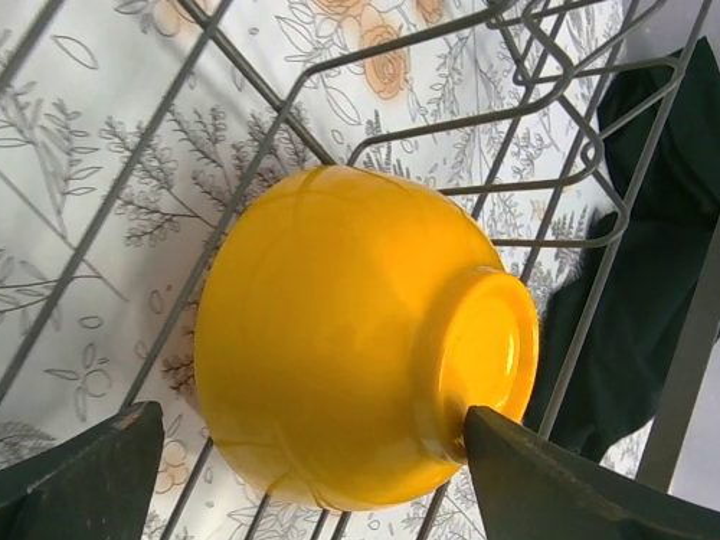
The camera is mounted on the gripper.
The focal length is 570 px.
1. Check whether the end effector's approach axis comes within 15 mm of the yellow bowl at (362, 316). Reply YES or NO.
NO
